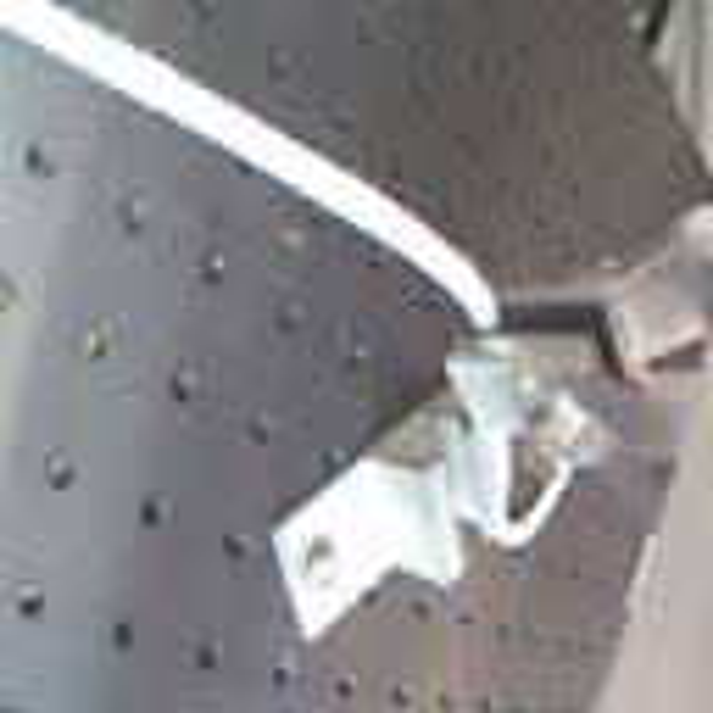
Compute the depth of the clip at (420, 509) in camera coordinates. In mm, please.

Estimated at 159 mm.

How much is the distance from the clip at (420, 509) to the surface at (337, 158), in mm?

roughly 79 mm

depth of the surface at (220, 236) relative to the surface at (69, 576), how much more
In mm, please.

By about 24 mm.

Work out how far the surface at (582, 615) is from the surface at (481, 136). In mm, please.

roughly 169 mm

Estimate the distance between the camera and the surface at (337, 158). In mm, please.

Estimated at 168 mm.

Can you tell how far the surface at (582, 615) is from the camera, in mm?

It's roughly 250 mm from the lens.

